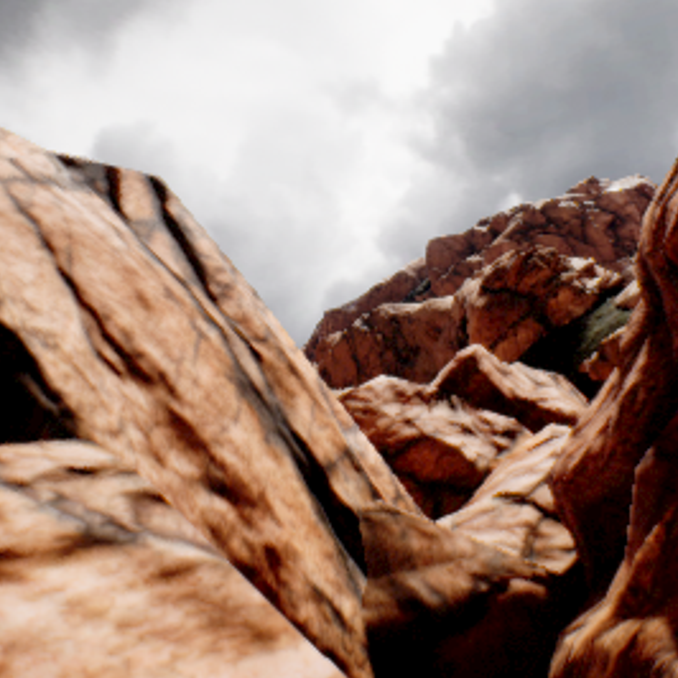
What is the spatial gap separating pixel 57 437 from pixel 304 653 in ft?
15.7

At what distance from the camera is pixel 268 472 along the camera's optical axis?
602 inches

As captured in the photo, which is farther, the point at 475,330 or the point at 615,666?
the point at 475,330

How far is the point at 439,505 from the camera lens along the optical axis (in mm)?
29844

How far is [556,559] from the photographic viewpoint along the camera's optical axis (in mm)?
20120

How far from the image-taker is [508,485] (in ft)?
78.7

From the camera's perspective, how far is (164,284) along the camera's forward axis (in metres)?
15.7

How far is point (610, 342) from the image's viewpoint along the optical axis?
57.0 m

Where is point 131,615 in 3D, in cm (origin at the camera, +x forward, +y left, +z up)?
(738, 170, -217)

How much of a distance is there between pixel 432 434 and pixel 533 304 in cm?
4397

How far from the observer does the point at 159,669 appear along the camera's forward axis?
6881 millimetres

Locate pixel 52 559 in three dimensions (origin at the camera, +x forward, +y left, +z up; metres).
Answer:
(7.83, 2.53, -1.84)

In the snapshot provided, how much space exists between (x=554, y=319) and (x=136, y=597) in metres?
66.0

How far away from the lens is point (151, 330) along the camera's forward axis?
14.4 metres

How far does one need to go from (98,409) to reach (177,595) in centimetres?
440

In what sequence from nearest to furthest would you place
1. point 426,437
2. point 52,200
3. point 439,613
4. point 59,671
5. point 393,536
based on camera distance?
point 59,671 < point 52,200 < point 439,613 < point 393,536 < point 426,437

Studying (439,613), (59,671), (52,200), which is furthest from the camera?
(439,613)

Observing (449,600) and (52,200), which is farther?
(449,600)

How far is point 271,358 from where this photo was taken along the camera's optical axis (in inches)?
708

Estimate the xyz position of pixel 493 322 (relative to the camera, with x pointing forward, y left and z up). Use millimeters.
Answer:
(73078, -13625, 1966)

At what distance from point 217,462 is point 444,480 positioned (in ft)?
56.3

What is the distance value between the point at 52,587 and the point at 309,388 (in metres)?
11.6

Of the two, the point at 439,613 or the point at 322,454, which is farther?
the point at 322,454
